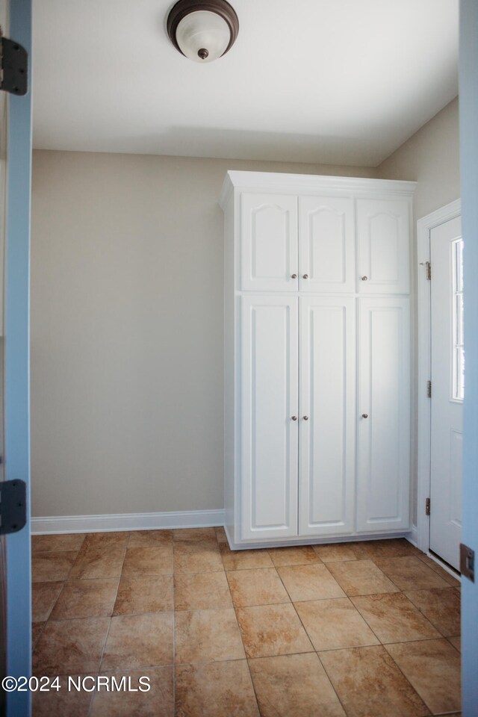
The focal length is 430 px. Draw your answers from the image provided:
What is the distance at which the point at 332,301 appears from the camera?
2.81m

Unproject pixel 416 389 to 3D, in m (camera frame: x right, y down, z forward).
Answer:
(1.20, 0.21, 2.92)

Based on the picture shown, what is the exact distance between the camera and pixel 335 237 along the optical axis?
2.81 m

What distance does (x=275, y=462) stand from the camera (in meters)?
2.77

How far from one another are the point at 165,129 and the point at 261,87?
735 millimetres

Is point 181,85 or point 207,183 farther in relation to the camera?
point 207,183

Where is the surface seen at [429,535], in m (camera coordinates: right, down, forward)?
(1.22, 1.13, 2.77)

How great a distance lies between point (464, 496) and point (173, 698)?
1.41 meters

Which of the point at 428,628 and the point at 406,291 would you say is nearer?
the point at 428,628

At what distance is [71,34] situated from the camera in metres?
1.96

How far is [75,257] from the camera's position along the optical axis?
3.06 metres

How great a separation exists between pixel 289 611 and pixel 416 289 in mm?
2092

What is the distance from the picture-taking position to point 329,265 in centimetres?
281

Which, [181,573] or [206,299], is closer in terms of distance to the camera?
[181,573]

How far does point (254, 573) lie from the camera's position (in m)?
2.54

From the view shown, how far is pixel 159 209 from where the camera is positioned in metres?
3.14

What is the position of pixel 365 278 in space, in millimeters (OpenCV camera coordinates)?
(832, -527, 2840)

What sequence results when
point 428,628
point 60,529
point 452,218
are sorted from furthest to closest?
point 60,529 > point 452,218 > point 428,628

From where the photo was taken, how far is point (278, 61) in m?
2.14

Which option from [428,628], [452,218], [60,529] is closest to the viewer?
[428,628]

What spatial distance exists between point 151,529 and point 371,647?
69.1 inches

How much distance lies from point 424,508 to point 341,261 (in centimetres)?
168

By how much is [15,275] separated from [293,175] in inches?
85.4
